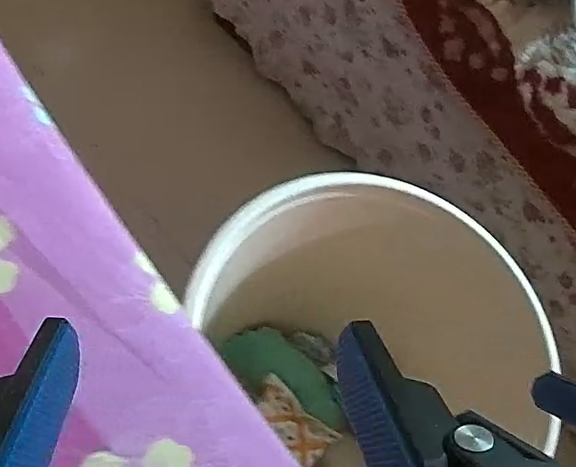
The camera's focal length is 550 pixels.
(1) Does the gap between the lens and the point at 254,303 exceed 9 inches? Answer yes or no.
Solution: yes
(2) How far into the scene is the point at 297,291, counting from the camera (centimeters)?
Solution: about 48.4 centimeters
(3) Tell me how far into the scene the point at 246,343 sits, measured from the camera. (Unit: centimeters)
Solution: about 51.1 centimeters
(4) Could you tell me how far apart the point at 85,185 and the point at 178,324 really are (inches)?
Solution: about 2.8 inches
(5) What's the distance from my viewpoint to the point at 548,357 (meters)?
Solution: about 0.350 meters
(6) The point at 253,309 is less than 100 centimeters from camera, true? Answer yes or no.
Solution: yes
